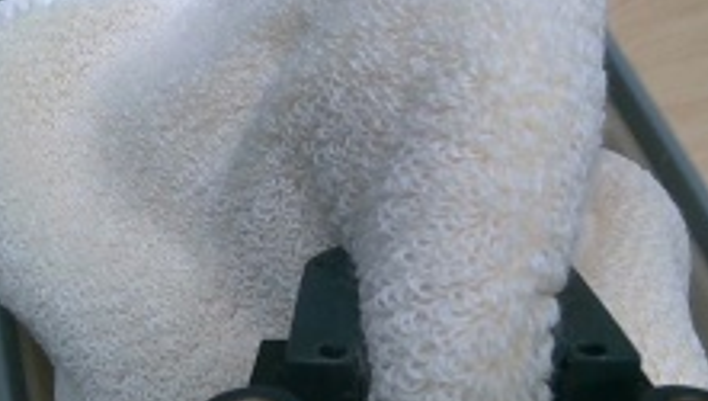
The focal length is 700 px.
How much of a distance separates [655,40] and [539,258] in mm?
307

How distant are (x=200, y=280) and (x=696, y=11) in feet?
1.074

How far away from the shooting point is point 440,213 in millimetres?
89

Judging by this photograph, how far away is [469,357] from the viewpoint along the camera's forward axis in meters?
0.080

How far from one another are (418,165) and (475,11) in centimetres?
2.3

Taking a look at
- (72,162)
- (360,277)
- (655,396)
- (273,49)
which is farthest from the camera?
(72,162)

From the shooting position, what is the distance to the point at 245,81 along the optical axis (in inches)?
5.78

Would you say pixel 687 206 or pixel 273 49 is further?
pixel 687 206

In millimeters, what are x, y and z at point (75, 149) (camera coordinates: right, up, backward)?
(-67, 12, -169)

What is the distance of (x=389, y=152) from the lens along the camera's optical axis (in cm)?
9.8

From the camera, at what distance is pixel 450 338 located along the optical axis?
81 millimetres

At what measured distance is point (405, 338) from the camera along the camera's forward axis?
0.083 meters

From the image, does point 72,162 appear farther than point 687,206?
No

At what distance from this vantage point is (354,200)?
0.105 meters

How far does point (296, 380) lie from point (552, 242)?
0.037 metres

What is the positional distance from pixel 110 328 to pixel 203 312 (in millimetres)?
21

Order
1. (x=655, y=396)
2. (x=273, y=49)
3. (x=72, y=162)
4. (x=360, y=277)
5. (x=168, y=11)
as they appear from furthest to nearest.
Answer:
(x=168, y=11) → (x=72, y=162) → (x=273, y=49) → (x=360, y=277) → (x=655, y=396)

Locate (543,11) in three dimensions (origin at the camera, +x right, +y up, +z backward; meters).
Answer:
(0.026, 0.026, -0.097)

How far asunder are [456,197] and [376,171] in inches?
0.60

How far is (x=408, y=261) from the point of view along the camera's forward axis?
0.088 m

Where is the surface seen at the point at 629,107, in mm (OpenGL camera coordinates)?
(86, 29, -218)

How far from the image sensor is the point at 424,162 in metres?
0.093

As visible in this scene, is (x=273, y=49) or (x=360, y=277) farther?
(x=273, y=49)
